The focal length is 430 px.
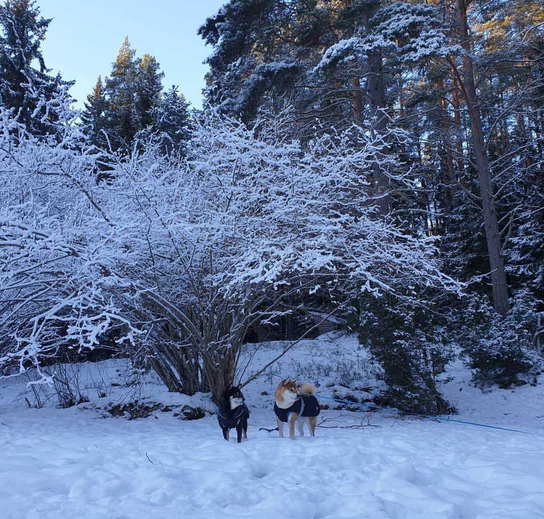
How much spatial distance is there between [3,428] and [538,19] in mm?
16622

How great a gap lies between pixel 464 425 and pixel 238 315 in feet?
13.2

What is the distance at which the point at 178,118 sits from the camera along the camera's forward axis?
63.6ft

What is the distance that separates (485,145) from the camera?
12000 millimetres

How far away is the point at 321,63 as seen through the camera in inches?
369

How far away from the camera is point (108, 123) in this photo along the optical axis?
21547 millimetres

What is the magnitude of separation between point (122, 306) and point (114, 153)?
8.57 feet

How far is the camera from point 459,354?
9320mm

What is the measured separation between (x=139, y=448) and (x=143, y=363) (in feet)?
18.2

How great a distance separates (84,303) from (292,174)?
327cm

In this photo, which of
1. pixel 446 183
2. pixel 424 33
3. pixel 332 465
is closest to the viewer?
pixel 332 465

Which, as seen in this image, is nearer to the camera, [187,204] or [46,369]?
[187,204]

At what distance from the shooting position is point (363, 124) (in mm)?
10656

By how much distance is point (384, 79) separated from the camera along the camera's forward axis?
11781 millimetres

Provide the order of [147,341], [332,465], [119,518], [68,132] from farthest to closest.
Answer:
[147,341] → [68,132] → [332,465] → [119,518]

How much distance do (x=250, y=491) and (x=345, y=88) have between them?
9.35 m

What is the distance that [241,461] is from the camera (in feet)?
11.8

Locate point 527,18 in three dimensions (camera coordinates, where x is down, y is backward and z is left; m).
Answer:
(-6.99, -12.52, -7.39)

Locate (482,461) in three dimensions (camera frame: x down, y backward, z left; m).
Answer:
(1.69, -3.60, -1.76)

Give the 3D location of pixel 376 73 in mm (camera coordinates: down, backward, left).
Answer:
(-4378, -10164, -2447)

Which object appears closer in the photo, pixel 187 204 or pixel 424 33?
pixel 187 204

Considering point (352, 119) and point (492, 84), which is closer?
point (352, 119)

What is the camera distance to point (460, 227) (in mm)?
18922
